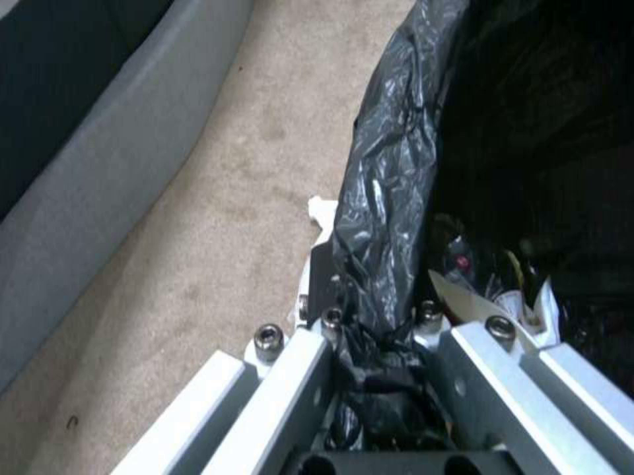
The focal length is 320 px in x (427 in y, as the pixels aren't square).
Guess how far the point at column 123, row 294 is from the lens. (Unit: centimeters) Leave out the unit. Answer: 57.3
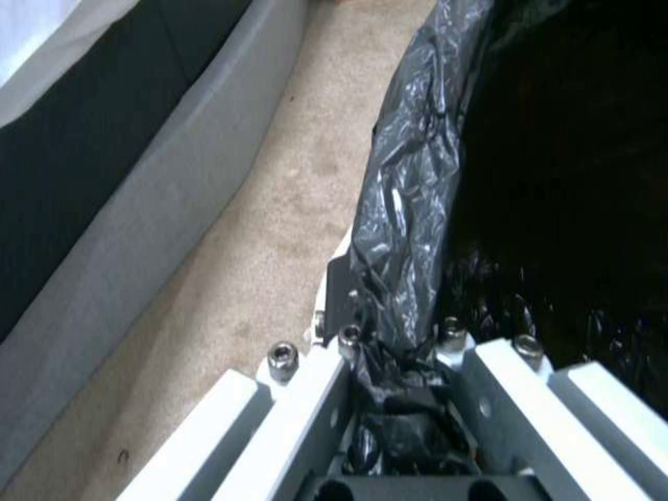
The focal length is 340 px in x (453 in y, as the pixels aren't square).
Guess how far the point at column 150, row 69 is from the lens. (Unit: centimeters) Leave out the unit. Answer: 49.9
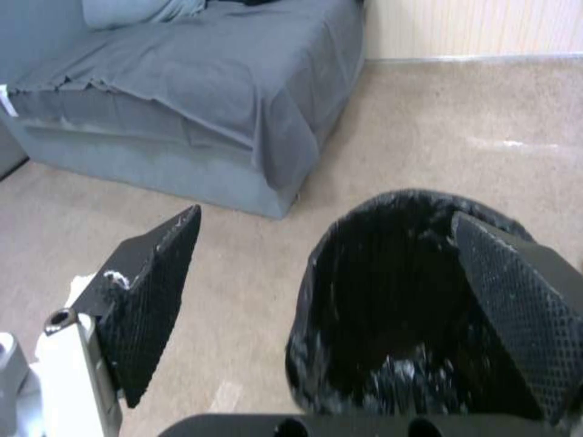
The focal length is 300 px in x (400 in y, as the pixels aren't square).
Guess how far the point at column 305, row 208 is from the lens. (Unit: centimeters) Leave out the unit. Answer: 81.4
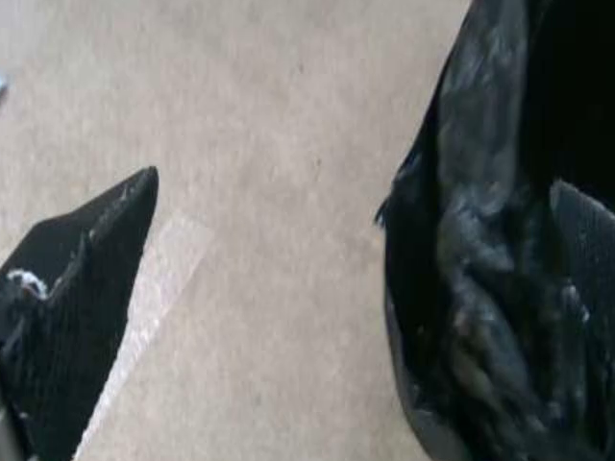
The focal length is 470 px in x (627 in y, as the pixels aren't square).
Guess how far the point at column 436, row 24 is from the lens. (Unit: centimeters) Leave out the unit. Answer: 47.9
